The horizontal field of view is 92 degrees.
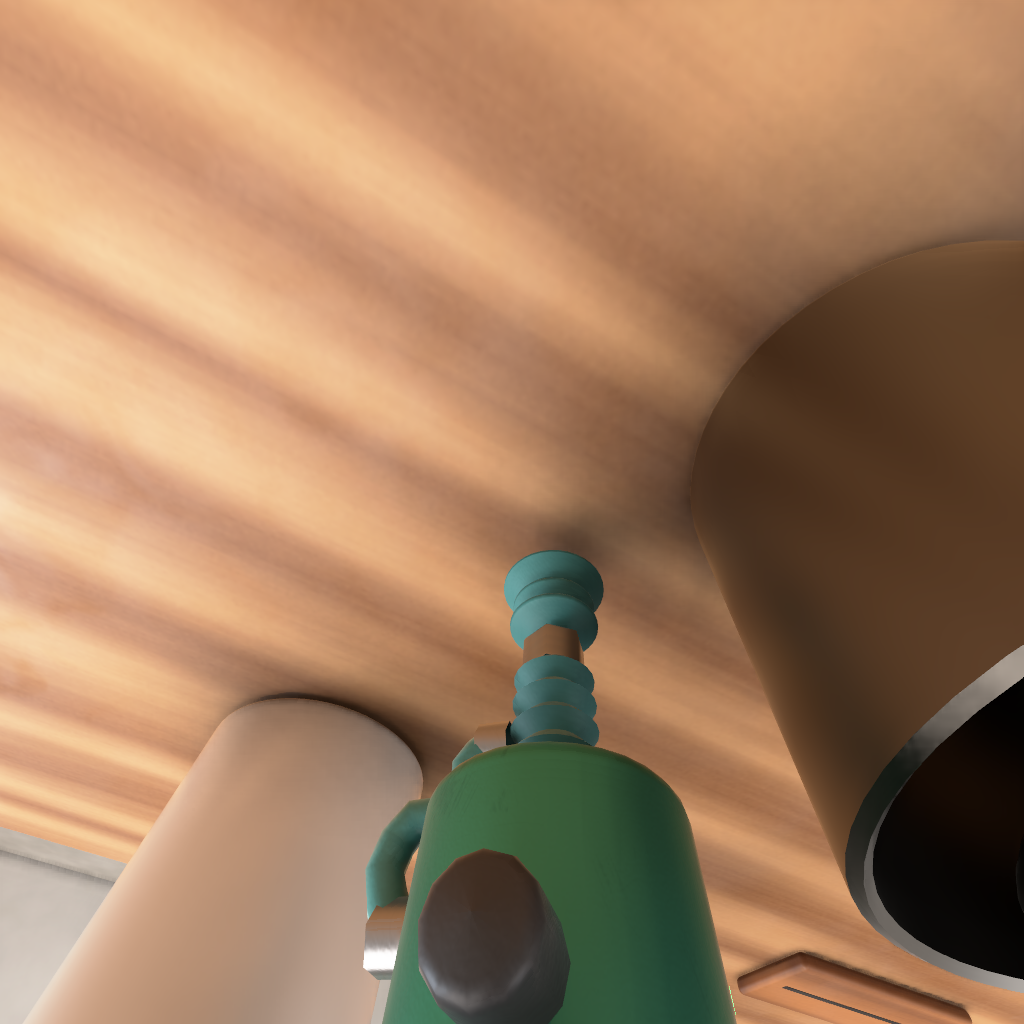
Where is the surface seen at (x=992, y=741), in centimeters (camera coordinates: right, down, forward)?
(10.2, 4.9, 10.4)

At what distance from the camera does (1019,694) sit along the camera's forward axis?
10.9 cm

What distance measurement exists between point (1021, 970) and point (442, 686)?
14.3 cm

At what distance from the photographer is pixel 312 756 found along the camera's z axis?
0.530 feet

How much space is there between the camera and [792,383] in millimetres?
88

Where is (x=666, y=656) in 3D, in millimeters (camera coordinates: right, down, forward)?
(51, 47, 160)

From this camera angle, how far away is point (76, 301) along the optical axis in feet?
0.375

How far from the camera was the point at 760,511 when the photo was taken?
0.271ft

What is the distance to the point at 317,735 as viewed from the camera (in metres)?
0.168

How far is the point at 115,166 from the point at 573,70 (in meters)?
0.094

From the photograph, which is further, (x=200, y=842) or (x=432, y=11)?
(x=200, y=842)

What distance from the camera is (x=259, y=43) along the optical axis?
8.9cm

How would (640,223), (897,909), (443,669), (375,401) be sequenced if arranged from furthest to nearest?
(443,669), (375,401), (640,223), (897,909)

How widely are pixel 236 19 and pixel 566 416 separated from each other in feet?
0.315

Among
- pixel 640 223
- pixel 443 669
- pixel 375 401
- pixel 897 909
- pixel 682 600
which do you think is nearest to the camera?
pixel 897 909

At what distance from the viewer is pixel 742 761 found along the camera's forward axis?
18.5cm

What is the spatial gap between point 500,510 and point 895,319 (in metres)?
0.092

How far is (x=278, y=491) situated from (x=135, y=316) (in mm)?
52

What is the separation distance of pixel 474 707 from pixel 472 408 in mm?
113

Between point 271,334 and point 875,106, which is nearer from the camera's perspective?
point 875,106

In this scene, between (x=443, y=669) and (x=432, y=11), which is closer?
(x=432, y=11)

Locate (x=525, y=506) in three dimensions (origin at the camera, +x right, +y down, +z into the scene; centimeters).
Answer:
(0.4, -0.2, 13.5)

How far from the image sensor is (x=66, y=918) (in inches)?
75.12
